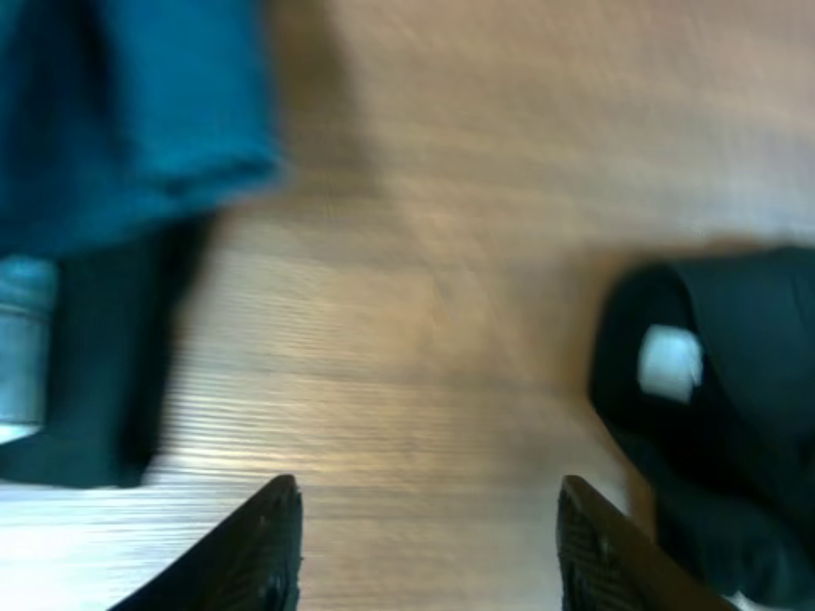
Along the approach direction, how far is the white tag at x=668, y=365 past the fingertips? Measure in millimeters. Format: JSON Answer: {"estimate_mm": 161}
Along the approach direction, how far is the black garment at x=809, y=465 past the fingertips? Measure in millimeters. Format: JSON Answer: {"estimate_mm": 121}
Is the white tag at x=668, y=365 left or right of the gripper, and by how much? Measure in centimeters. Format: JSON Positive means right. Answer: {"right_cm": 11.6}
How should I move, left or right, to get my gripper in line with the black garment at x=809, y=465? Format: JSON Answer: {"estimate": "right"}
